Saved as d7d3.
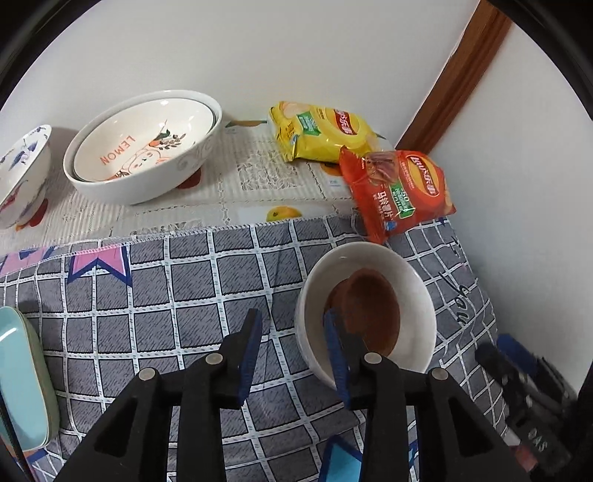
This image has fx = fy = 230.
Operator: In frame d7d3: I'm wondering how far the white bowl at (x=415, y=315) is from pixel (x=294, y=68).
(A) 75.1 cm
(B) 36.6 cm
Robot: B
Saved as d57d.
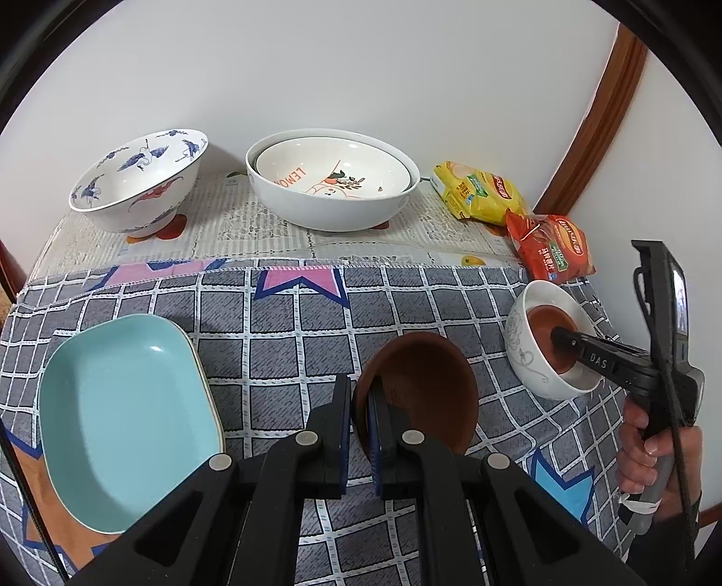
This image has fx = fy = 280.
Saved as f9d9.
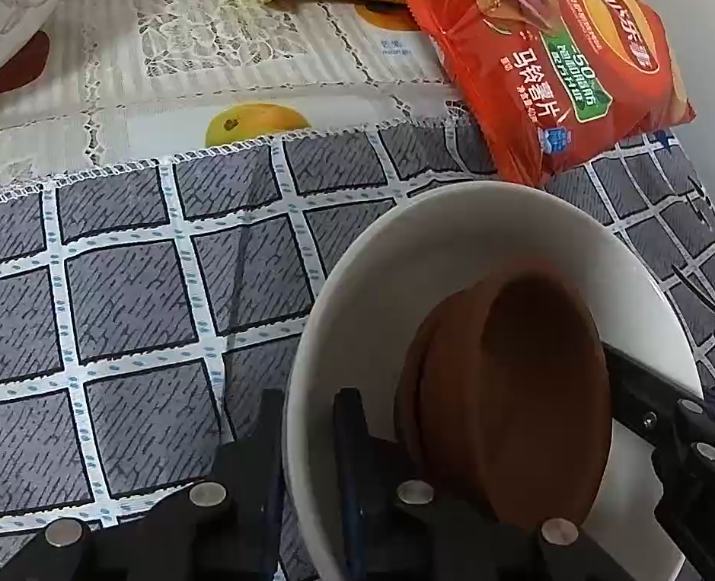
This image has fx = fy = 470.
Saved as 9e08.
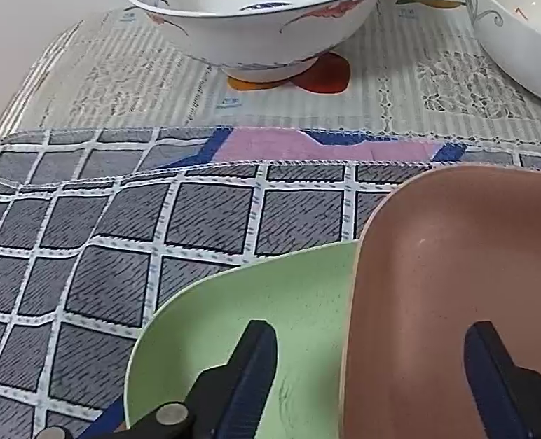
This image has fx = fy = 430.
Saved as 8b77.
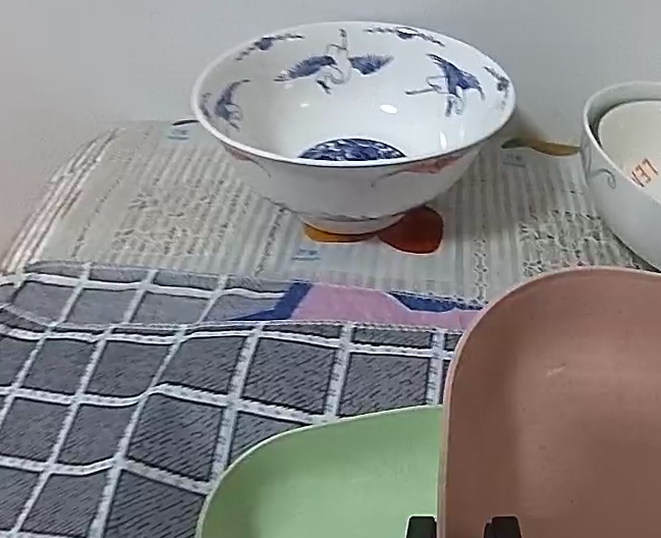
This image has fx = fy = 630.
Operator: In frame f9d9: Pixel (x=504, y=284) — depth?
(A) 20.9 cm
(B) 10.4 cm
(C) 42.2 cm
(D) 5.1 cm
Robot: B
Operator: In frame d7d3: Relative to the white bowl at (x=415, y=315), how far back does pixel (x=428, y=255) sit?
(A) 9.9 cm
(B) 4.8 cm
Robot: A
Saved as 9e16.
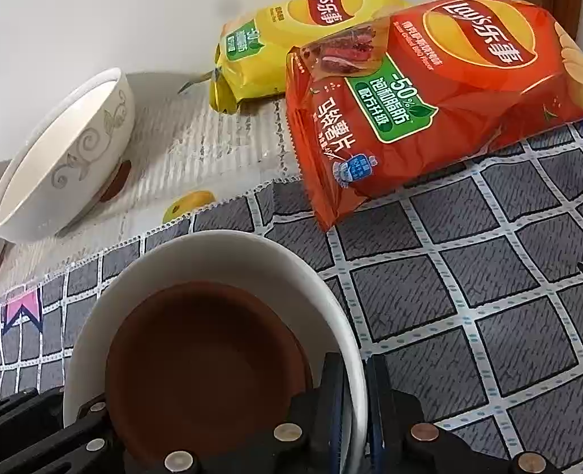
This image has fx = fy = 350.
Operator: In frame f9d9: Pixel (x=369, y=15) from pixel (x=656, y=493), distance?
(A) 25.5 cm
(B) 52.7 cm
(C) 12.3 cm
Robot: A
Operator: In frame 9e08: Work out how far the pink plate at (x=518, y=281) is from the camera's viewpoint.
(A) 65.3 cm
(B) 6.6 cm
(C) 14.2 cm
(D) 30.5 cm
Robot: C
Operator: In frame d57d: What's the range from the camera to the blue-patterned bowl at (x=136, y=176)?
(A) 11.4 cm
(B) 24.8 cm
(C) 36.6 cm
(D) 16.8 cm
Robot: B
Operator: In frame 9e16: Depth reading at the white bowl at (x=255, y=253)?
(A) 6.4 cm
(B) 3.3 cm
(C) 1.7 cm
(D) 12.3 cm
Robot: D
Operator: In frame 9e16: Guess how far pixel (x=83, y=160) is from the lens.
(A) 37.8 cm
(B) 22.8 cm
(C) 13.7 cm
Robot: B
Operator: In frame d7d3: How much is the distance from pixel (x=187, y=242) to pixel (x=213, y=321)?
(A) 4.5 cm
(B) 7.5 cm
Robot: B
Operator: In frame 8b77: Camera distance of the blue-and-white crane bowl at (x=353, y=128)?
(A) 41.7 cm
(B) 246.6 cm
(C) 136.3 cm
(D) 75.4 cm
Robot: A
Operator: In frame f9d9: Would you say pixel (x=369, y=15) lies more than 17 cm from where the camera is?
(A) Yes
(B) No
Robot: A
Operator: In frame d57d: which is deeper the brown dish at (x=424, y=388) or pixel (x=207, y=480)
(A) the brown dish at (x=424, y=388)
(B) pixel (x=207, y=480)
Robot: A
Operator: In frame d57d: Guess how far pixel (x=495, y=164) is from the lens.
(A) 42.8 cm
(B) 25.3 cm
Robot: A
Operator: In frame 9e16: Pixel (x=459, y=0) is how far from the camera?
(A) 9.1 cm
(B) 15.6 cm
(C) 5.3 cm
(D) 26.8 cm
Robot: B
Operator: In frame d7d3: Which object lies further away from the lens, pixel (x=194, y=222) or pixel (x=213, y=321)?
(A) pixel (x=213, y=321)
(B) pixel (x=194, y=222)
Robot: B
